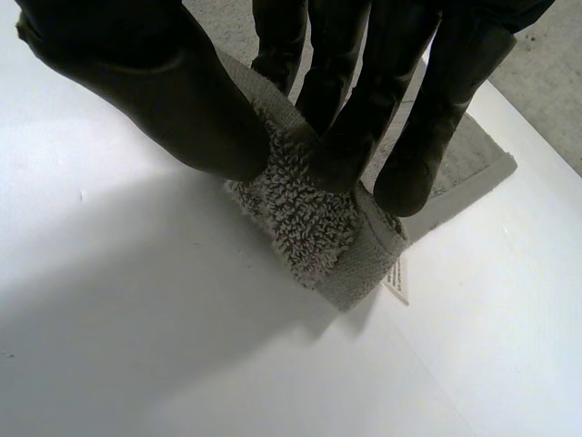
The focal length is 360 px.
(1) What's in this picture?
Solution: Black gripper fingers are holding a folded piece of grey, fuzzy cloth over a white surface.
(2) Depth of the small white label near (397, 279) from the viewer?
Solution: About 20.1 centimeters.
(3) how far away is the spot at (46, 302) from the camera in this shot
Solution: About 11.3 centimeters.
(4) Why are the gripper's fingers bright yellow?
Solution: They aren't, they're black.
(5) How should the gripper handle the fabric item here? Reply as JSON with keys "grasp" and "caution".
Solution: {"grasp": "pinch a folded edge between the fingertips and lift slowly", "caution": "it's soft and will sag or unfold, so don't expect it to hold its shape"}
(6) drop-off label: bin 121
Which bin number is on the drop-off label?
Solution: 121
